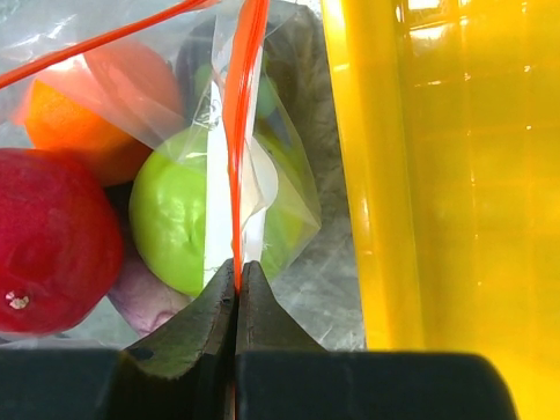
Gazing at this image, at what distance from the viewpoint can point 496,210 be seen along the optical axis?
0.784ft

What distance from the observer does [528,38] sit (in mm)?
213

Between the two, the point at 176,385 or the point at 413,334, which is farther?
the point at 413,334

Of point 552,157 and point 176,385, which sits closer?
point 176,385

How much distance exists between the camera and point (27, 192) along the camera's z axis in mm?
166

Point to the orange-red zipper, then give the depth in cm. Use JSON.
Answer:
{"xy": [243, 113], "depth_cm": 14.0}

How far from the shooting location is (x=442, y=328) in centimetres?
26.8

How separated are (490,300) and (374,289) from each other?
81 millimetres

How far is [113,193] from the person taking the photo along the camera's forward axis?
21.3cm

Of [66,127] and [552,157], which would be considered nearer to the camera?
[66,127]

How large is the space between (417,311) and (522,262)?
6.1cm

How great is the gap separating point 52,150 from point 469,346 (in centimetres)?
24.3

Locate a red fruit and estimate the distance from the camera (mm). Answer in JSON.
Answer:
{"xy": [17, 241], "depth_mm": 158}

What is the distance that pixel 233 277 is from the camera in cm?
12.6

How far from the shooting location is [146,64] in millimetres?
201

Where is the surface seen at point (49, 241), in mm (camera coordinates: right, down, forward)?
(-86, 12, 164)

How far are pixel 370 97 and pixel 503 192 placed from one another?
0.299 feet

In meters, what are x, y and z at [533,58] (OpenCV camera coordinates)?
(0.117, -0.070, 0.214)

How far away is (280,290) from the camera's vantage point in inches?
12.48
